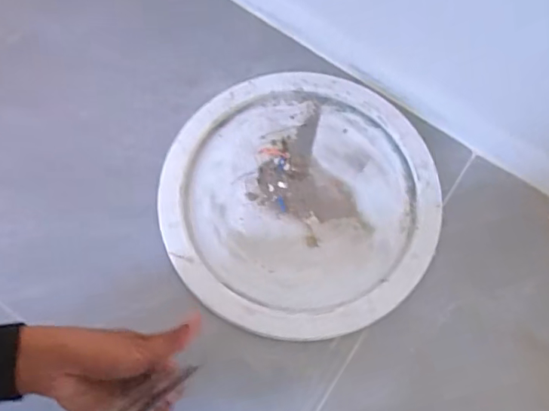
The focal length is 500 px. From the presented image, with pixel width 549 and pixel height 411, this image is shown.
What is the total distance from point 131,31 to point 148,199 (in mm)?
221

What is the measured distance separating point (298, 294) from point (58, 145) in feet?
1.05

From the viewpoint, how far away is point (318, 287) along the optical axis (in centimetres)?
50.9

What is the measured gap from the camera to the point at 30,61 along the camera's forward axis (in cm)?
60.1

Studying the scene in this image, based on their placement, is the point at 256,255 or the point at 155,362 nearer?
the point at 155,362

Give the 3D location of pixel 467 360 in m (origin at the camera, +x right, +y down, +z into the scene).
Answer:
(0.193, 0.156, 0.494)

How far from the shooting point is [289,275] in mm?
515

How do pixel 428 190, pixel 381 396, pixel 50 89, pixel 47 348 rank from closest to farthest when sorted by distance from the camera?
pixel 47 348, pixel 381 396, pixel 428 190, pixel 50 89

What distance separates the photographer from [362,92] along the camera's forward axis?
1.858ft

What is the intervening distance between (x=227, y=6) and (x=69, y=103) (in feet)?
0.72

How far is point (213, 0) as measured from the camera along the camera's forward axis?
2.035 ft

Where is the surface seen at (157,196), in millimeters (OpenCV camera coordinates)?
(-124, -9, 541)

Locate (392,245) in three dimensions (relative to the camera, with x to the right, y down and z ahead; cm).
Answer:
(12.4, 4.2, 52.2)

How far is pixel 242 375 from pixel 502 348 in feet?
0.86

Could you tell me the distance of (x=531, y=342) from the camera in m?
0.50

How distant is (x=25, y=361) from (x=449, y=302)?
0.39 metres

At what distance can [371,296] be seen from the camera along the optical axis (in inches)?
19.73

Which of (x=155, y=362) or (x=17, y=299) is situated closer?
(x=155, y=362)

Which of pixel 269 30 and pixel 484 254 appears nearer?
pixel 484 254

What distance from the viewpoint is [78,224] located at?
542mm

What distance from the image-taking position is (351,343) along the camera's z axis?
1.631ft

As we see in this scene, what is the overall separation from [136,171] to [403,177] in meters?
0.29

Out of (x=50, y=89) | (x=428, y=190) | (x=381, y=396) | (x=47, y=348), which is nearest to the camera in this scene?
(x=47, y=348)
